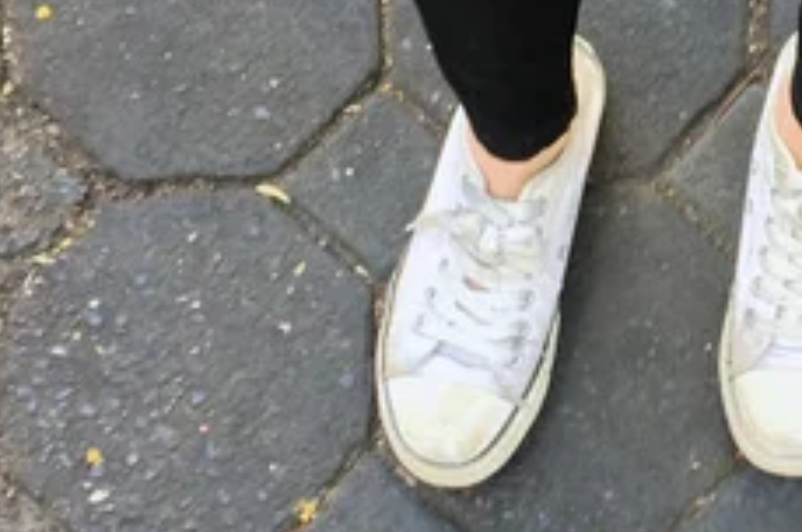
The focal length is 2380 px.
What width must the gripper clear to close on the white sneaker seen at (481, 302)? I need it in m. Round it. 0.1 m
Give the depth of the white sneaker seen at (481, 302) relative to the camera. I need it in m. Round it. 1.3 m
